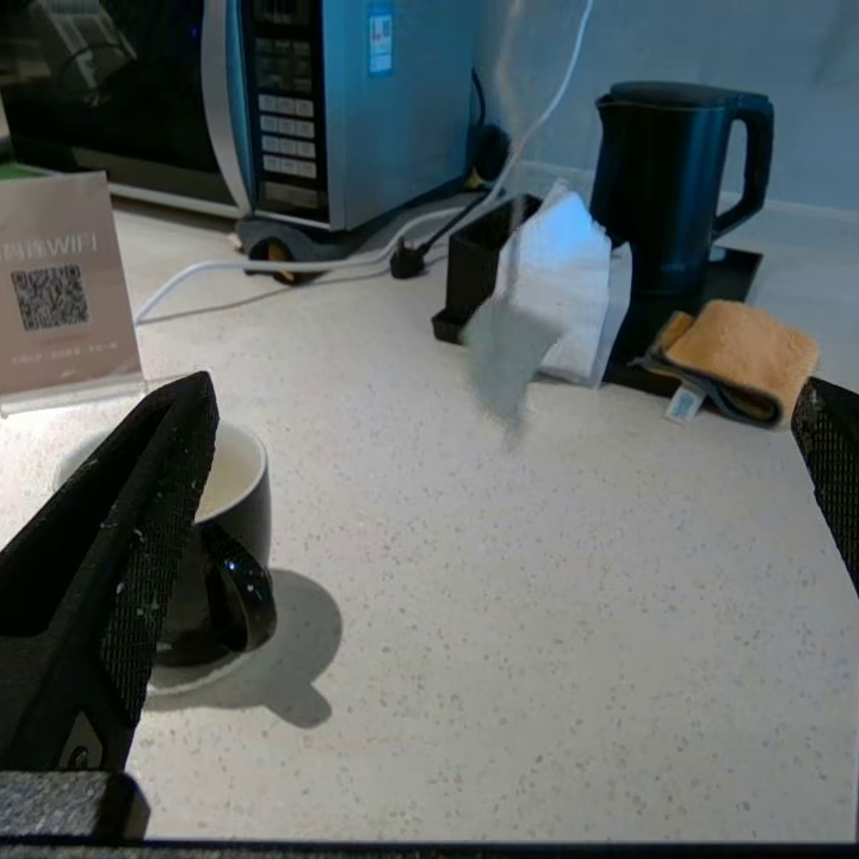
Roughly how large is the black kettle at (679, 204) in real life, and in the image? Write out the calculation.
Physical size ≈ 19.3 cm
Opposite edges: (674, 295), (687, 84)
Apparent size = sqrt((687 - 674)^2 + (295 - 84)^2) = 211 px
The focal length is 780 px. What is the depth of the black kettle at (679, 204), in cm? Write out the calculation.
Depth = focal length * physical size / apparent size = 780 * 19.3 / 211 = 71.3 cm
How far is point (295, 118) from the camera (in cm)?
75.4
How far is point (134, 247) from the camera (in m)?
0.829
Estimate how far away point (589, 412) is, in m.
0.582
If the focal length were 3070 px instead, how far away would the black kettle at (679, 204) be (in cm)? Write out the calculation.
Depth = focal length * physical size / apparent size = 3070 * 19.3 / 211 = 280.8 cm
